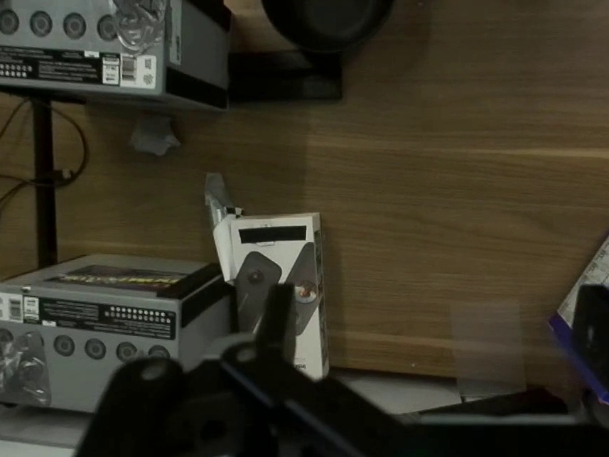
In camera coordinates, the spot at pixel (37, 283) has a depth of 621 millimeters.
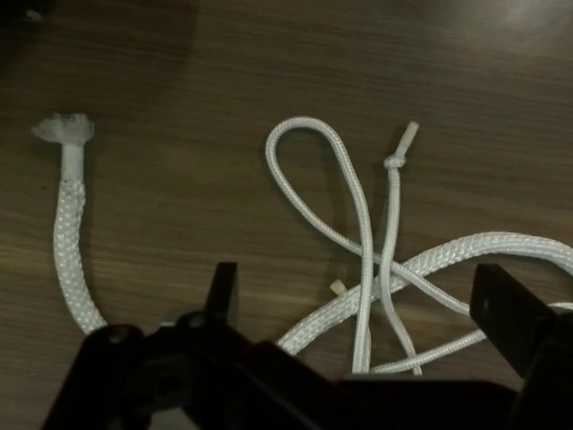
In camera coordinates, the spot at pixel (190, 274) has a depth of 274 millimeters.
